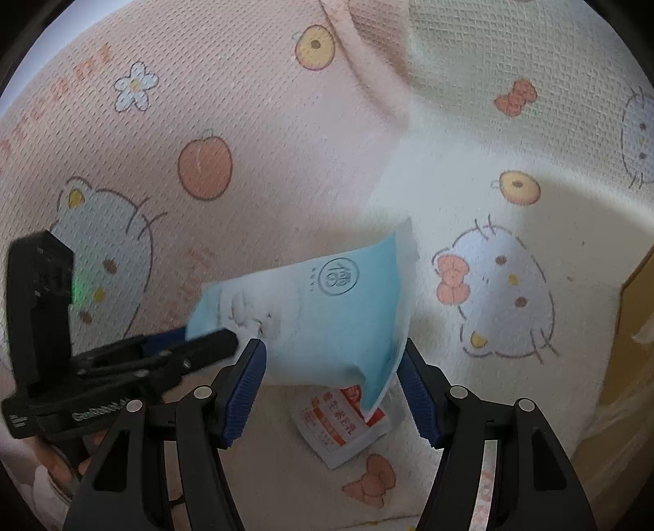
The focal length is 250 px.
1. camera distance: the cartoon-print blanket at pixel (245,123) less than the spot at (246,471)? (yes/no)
no
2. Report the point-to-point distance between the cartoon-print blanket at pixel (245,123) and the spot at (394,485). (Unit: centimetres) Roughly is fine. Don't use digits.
thirty-seven centimetres
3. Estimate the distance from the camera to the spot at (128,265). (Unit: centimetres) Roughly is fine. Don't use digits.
nineteen centimetres
